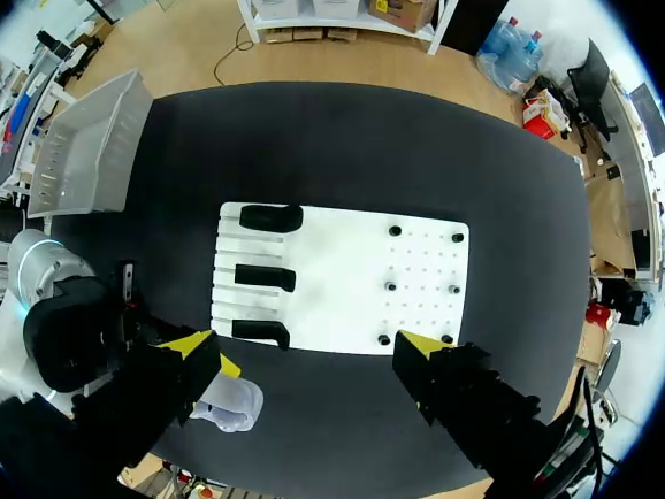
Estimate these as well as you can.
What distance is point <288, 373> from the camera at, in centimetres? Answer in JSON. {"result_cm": 26}
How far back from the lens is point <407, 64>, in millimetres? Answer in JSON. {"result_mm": 1107}
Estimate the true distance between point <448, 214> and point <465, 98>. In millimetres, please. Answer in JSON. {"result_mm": 1377}
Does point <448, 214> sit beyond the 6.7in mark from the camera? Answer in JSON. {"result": true}
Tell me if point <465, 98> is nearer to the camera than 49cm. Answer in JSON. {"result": false}
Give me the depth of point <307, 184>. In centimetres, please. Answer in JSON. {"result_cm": 27}
